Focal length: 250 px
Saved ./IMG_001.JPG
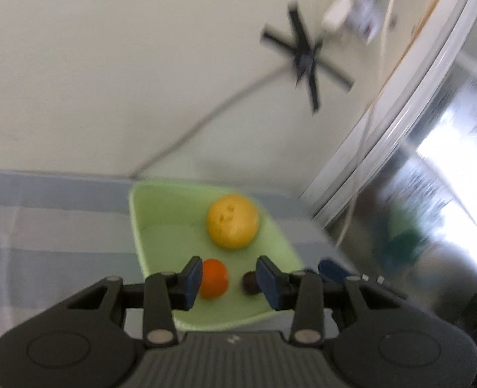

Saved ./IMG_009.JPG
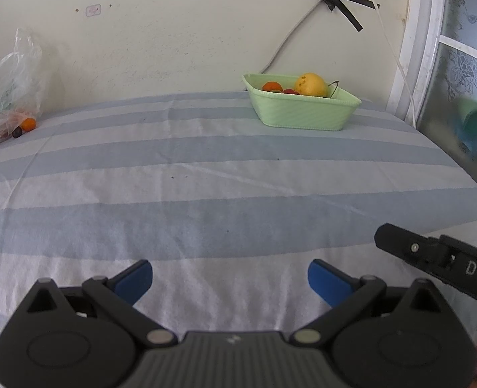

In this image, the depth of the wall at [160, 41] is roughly 43 cm.
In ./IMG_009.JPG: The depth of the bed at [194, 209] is 21 cm.
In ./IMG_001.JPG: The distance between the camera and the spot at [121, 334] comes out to 5 cm.
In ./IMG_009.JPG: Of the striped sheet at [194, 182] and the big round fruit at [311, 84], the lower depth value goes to the striped sheet.
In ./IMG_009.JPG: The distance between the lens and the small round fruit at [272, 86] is 42 cm.
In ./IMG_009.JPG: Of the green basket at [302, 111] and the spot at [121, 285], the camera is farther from the green basket at [302, 111].
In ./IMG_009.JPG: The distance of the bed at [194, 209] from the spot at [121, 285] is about 12 cm.
